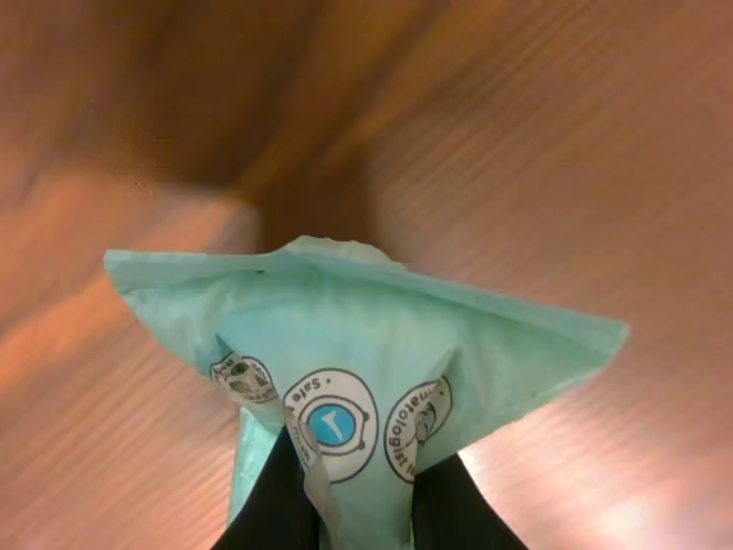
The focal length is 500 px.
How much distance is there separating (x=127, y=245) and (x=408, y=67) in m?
0.096

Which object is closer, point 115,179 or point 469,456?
point 115,179

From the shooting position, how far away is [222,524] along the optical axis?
0.579 ft

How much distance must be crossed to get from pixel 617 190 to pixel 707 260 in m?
0.041

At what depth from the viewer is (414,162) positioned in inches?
5.71

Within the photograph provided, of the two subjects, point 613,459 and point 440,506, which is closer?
point 440,506

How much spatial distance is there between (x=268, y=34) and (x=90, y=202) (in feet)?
0.227

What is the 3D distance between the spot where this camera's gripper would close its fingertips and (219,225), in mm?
81

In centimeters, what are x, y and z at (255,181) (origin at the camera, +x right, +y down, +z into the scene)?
(-3.2, -2.7, 14.2)

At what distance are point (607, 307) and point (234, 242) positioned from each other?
122 millimetres

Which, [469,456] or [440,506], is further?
[469,456]

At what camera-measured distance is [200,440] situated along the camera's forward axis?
0.166m

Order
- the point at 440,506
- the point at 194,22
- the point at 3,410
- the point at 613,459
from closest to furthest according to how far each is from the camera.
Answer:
the point at 440,506, the point at 194,22, the point at 3,410, the point at 613,459

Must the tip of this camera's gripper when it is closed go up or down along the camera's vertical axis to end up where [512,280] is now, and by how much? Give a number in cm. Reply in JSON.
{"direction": "up", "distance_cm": 3.3}

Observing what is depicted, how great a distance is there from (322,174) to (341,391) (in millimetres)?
88

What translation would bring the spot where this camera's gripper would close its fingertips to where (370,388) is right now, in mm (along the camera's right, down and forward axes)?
(4, -19, -25)

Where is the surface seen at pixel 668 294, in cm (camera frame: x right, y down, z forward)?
(10.0, 0.6, 16.7)

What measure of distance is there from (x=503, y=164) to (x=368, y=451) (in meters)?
0.107

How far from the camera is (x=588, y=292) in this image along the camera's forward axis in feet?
0.537

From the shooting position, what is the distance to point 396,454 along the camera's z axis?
2.66 inches

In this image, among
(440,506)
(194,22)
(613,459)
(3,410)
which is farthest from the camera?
(613,459)

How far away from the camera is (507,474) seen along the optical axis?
182 millimetres

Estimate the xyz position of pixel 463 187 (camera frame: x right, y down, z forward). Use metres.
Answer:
(0.029, -0.026, 0.149)

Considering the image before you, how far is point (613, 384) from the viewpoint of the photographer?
175 mm

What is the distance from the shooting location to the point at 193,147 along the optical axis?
13.8cm

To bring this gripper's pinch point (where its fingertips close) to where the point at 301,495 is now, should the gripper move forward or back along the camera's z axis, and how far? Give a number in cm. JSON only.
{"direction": "back", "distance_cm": 3.2}

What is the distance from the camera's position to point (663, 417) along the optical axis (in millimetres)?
181
